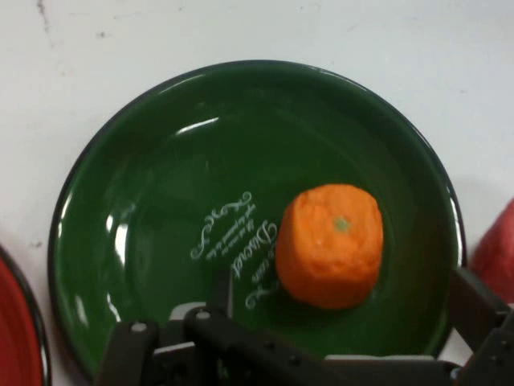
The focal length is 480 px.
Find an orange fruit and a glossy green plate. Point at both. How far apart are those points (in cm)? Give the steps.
Orange fruit: pixel (331, 244), depth ≈ 23.5 cm
Glossy green plate: pixel (160, 201), depth ≈ 29.7 cm
Offset across the image ≈ 9.7 cm
Depth offset = 29.7 - 23.5 = 6.2 cm
Straight-line distance = sqrt(offset across the image^2 + depth offset^2) = sqrt(9.7^2 + 6.2^2) = 11.5 cm
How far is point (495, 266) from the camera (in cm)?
24.9
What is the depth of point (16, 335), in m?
0.244
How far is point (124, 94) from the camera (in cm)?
33.8
